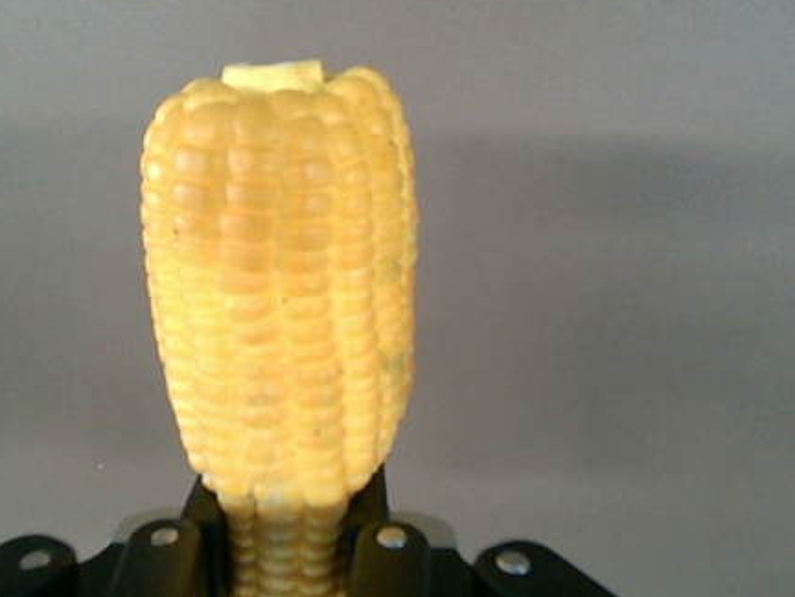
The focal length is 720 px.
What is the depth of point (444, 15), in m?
0.30
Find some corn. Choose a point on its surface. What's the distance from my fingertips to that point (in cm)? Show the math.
Where the fingertips would meet: at (299, 485), depth ≈ 16.4 cm
Corn: at (278, 187), depth ≈ 10.8 cm
Ahead = object depth − fingertip depth = 10.8 − 16.4 = -5.6 cm
Right of the fingertips ≈ 0.1 cm
Down from the fingertips ≈ -6.6 cm
Straight-line distance = √(ahead² + right² + down²) = √((-5.6)² + 0.1² + (-6.6)²) = 8.7 cm
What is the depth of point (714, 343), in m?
0.33
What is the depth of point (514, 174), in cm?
31.6
